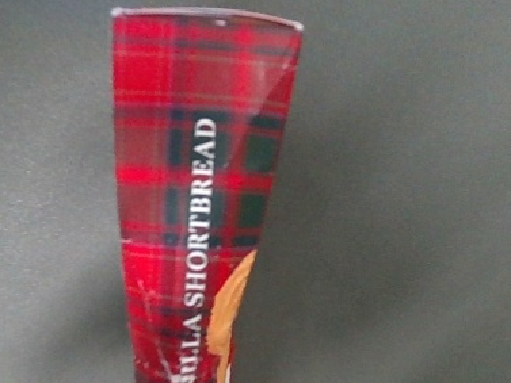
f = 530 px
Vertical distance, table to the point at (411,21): 0 millimetres
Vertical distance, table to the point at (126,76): 98 millimetres
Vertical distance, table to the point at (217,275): 105 millimetres
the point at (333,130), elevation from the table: 0 millimetres
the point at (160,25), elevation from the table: 100 millimetres
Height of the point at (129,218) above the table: 99 millimetres
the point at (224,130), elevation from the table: 102 millimetres
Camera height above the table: 217 millimetres
